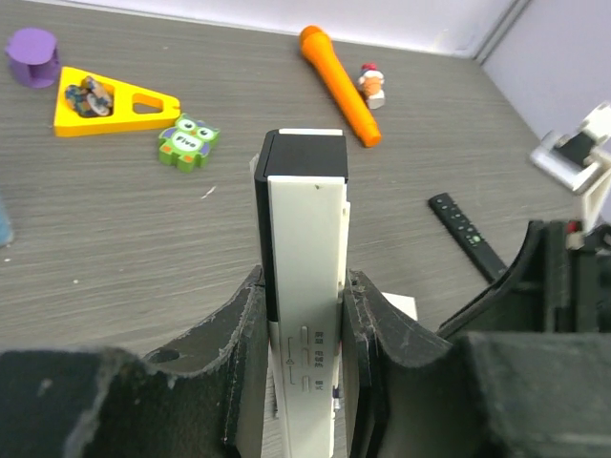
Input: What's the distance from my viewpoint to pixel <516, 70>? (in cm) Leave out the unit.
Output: 86.6
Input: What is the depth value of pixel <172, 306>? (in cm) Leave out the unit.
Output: 37.1
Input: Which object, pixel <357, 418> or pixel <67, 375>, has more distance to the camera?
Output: pixel <357, 418>
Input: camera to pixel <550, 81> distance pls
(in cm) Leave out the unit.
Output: 80.5
